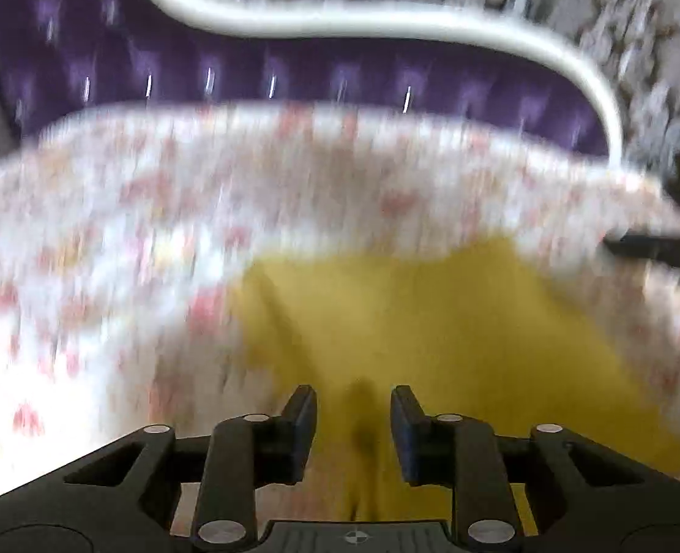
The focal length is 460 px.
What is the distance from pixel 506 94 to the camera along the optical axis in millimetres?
609

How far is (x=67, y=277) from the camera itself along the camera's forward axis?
0.936ft

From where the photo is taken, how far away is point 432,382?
0.744 ft

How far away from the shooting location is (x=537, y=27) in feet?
1.97

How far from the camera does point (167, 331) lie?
9.99 inches

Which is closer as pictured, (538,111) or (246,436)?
(246,436)

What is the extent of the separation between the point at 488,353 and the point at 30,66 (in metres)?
0.68

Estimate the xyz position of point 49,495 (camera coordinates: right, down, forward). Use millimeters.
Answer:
(-51, 37, 61)

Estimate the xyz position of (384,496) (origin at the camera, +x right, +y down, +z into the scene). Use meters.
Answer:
(0.018, 0.093, 0.177)

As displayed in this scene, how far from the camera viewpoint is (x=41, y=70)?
0.51m

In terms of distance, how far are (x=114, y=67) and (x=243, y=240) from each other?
0.43 metres

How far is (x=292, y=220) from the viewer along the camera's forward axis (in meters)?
0.37

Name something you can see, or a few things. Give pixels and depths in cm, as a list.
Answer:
- floral-print bedspread (55, 264): 29.4 cm
- yellow knit garment (440, 338): 24.9 cm

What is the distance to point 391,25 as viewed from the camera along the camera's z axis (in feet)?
1.91

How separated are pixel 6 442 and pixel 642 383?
0.42 m

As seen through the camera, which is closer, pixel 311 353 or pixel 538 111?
pixel 311 353

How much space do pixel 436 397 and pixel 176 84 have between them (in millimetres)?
576

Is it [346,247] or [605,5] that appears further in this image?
[605,5]
